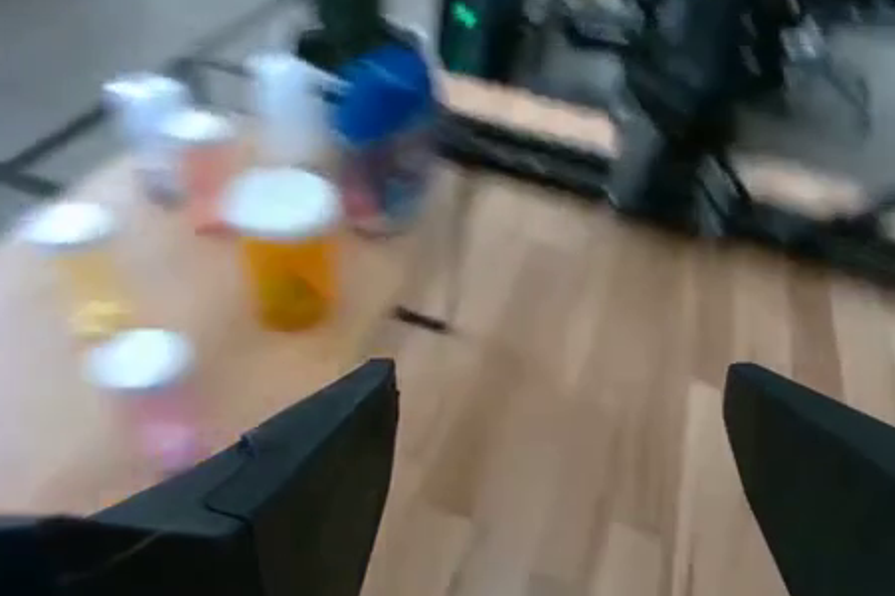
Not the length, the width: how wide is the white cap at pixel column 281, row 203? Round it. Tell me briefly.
Something like 5 centimeters.
